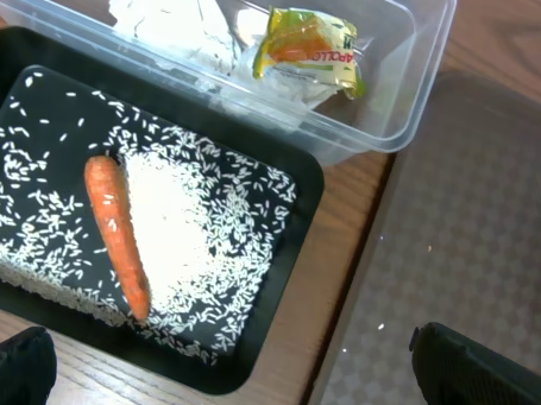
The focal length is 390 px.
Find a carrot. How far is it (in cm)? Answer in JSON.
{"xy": [105, 183], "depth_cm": 28.4}
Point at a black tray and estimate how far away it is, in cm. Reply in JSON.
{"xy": [16, 49], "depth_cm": 29.6}
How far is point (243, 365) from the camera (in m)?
0.284
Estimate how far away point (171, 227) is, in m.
0.311
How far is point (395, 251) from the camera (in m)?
0.328
